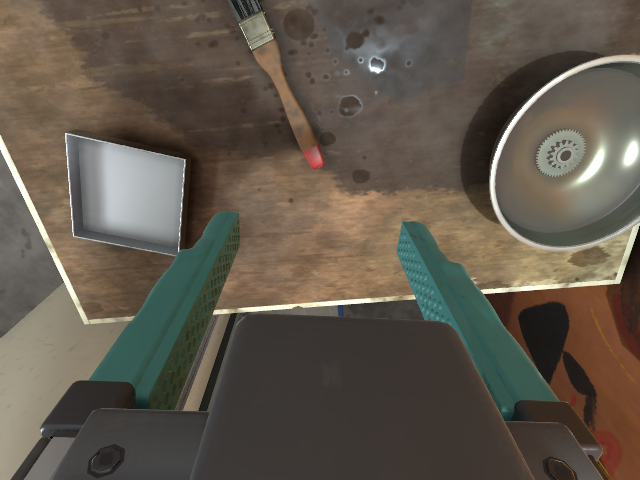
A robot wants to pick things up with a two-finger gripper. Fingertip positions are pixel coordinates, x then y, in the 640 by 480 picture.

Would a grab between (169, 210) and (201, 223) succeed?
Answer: Yes

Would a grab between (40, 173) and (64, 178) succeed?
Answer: No

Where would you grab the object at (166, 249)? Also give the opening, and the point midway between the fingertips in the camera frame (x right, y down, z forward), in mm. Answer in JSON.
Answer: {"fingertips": [[67, 181], [90, 186]], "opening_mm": 24, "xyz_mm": [-268, -62, 401]}

